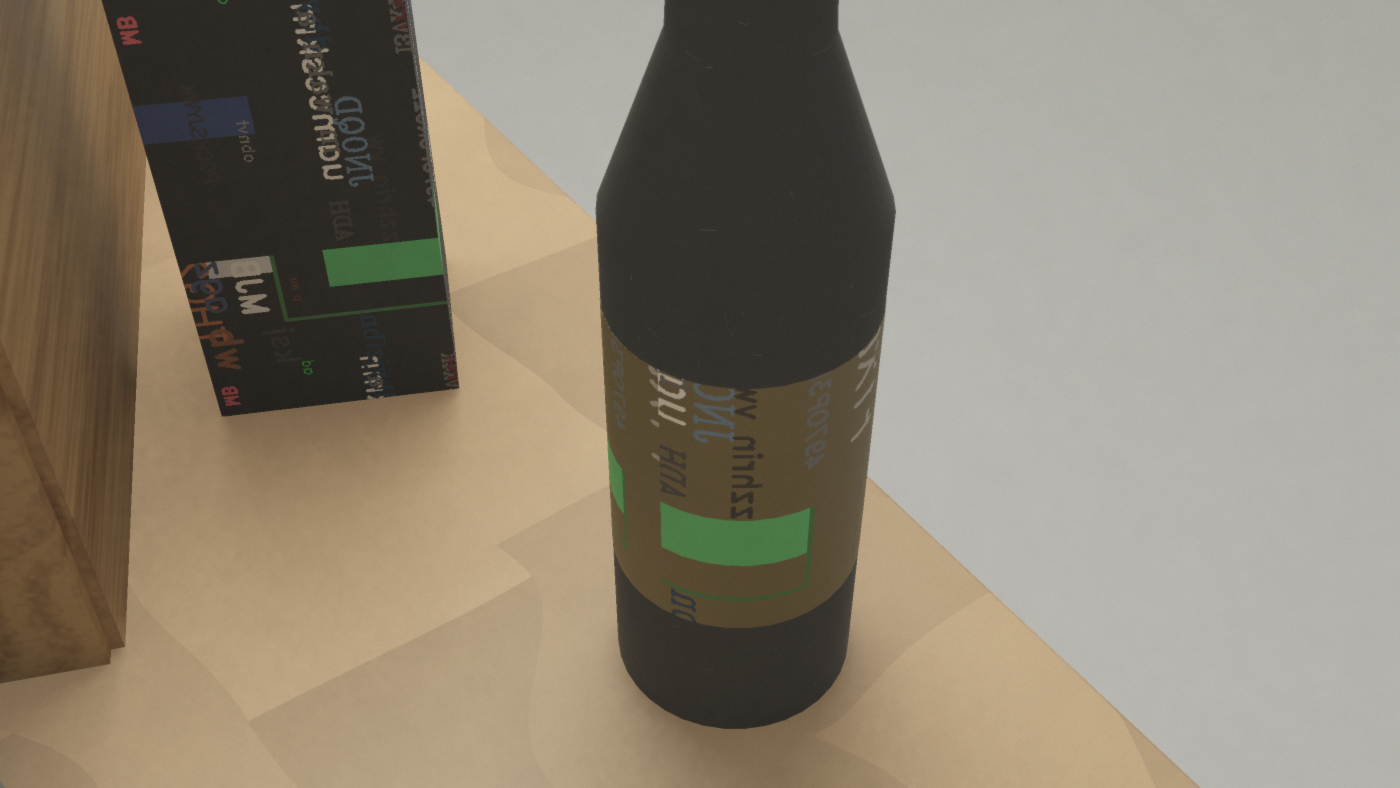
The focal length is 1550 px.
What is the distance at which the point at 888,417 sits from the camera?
1424 millimetres

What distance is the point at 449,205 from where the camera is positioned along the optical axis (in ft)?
1.775

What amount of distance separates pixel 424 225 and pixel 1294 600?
3.390 feet

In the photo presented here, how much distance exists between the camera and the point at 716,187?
0.923 ft

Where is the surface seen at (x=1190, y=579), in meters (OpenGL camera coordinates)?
(0.406, -0.153, -1.285)

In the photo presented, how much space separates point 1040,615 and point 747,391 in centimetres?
100.4

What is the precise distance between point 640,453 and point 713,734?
0.295ft

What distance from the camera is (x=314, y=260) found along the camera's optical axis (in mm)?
430

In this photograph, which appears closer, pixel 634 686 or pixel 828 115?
pixel 828 115

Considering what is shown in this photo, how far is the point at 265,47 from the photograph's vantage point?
38.4 centimetres

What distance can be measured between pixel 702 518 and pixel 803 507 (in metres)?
0.022

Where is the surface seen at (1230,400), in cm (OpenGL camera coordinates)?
(49.2, -0.6, -144.2)

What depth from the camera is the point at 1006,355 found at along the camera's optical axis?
4.876ft

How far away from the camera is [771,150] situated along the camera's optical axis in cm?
27.8

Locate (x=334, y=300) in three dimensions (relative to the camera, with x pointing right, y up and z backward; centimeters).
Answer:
(-10.4, 2.7, -44.1)

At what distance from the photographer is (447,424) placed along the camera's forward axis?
46.2 centimetres

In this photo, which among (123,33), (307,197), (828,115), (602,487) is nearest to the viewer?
(828,115)

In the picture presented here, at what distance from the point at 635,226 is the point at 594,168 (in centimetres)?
143.5

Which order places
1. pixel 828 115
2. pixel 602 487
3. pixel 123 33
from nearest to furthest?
pixel 828 115 < pixel 123 33 < pixel 602 487

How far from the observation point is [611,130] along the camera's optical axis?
176.3 centimetres

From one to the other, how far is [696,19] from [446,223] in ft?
0.912
